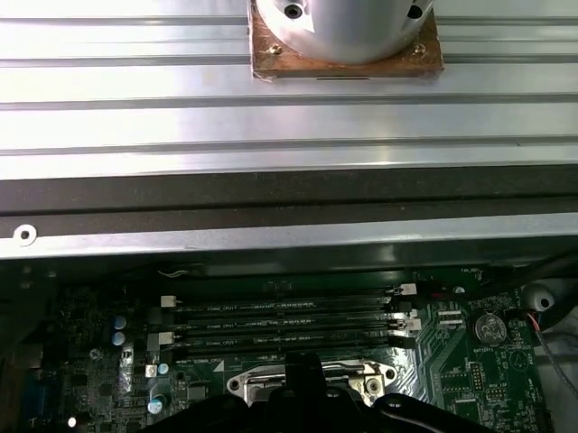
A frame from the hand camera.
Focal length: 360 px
Which is the far one, point (340, 129) or point (374, 227)?
Point (340, 129)
Which is the far one, point (308, 96) or point (97, 204)?
Point (308, 96)
Which is the far one, point (426, 52) or point (528, 287)?
Point (426, 52)
At what distance from the camera does point (537, 351) appear?
22.9 cm
